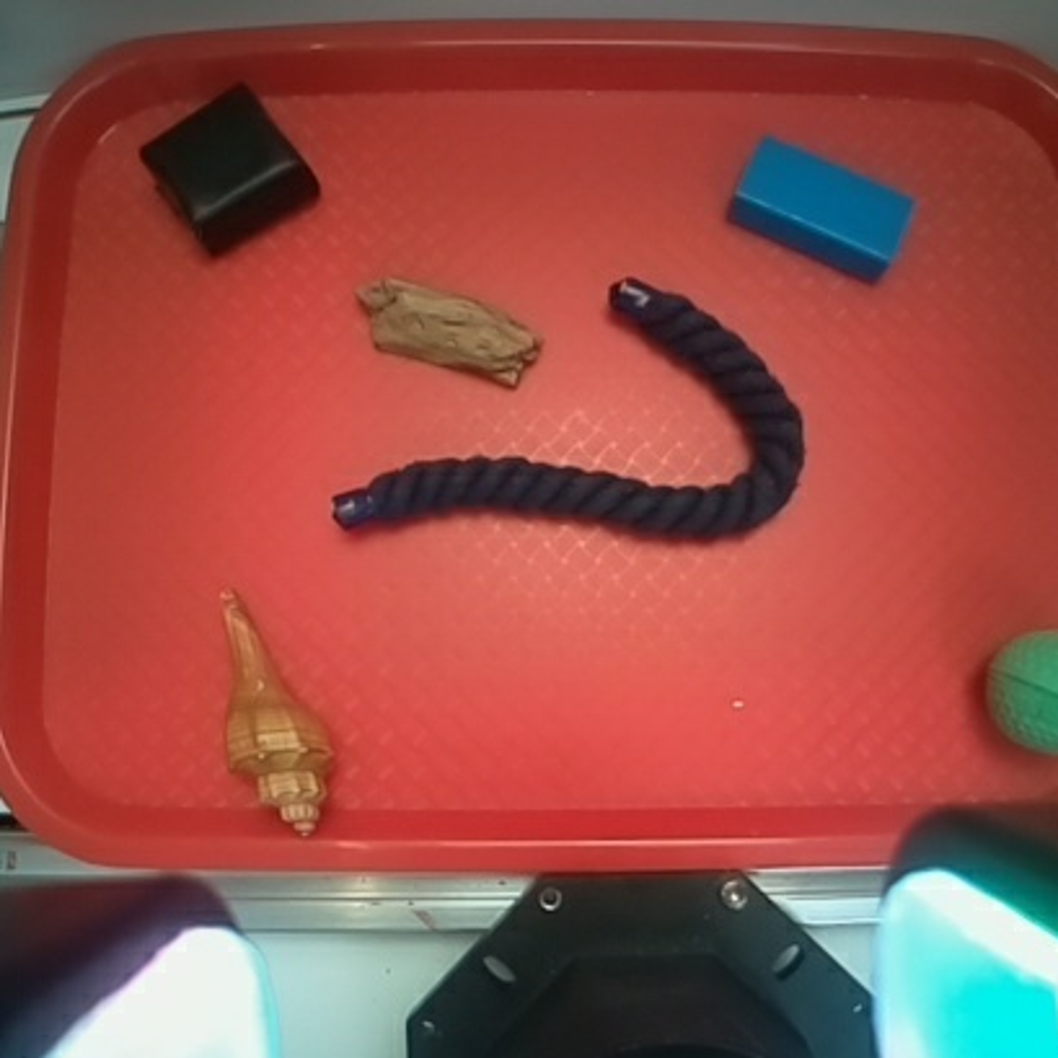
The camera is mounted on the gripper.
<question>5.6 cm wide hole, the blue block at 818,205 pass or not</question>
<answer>Yes</answer>
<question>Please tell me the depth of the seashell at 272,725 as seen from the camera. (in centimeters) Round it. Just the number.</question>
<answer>28</answer>
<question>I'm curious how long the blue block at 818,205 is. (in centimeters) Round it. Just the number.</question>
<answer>6</answer>
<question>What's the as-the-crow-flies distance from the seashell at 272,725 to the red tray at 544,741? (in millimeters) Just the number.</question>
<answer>90</answer>
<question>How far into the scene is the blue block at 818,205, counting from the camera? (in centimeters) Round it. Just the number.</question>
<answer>30</answer>
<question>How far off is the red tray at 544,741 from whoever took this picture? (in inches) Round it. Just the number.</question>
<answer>12</answer>
